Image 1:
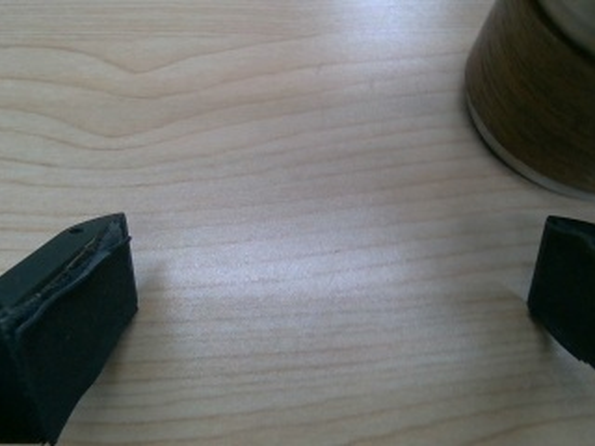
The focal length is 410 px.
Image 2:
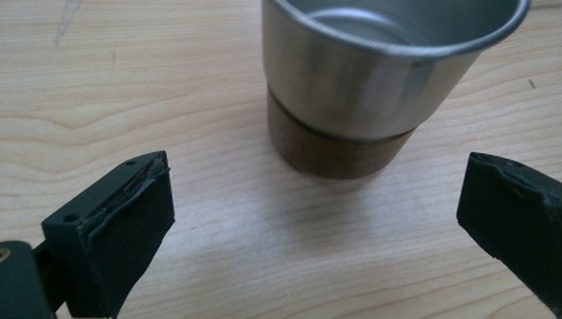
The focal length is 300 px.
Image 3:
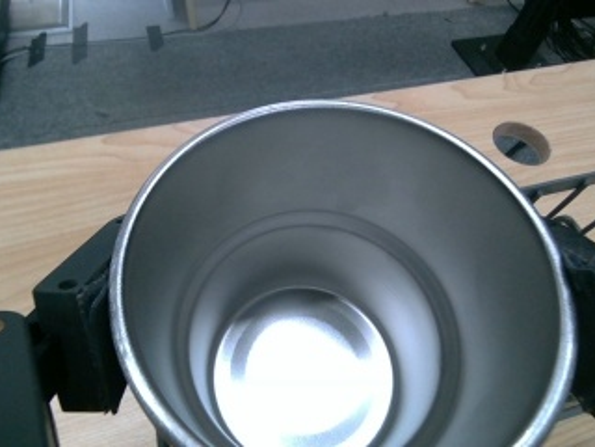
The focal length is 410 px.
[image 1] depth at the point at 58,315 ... 6.2 cm
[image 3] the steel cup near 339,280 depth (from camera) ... 12.4 cm
